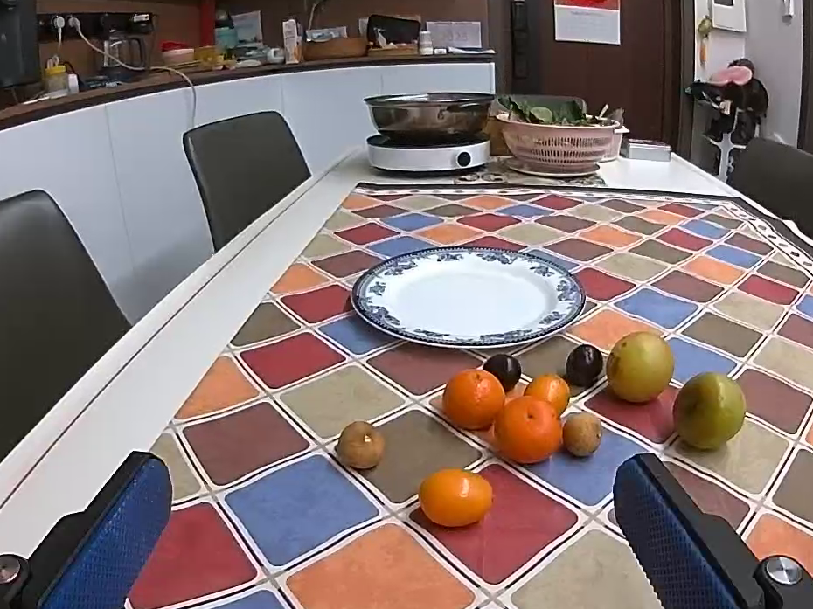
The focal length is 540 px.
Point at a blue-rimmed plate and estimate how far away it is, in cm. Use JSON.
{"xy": [440, 296], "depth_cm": 51.1}
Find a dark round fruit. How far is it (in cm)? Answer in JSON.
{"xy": [585, 359], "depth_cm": 36.7}
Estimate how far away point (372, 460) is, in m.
0.302
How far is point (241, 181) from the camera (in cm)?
104.7
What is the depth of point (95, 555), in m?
0.073
